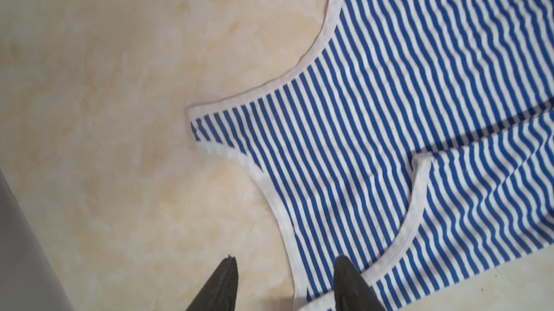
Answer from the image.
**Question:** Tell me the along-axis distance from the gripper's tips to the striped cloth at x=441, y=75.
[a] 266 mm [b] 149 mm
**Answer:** b

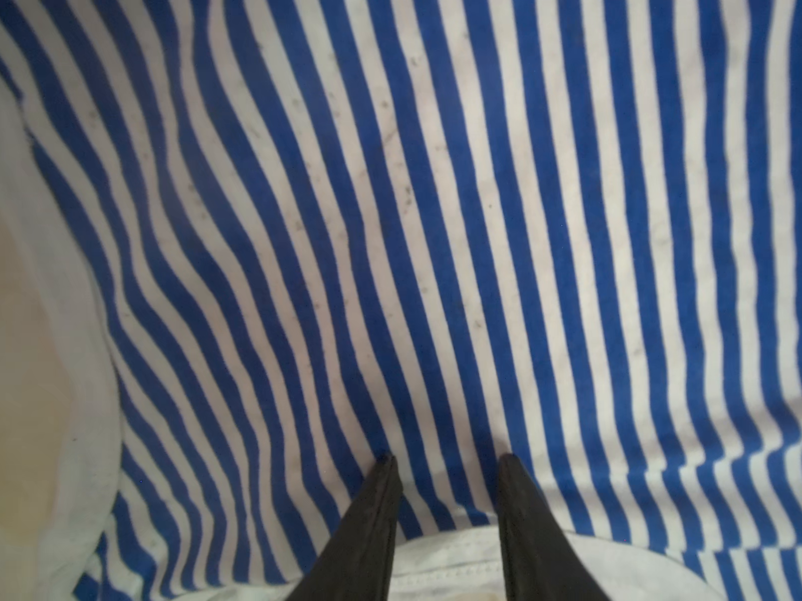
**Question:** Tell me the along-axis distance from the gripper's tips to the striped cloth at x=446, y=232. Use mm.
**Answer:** 13 mm

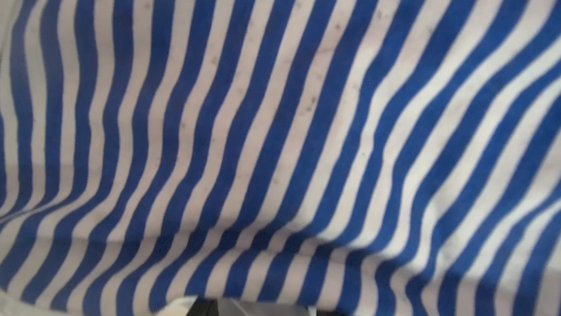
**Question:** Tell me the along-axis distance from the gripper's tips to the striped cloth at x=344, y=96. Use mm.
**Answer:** 11 mm

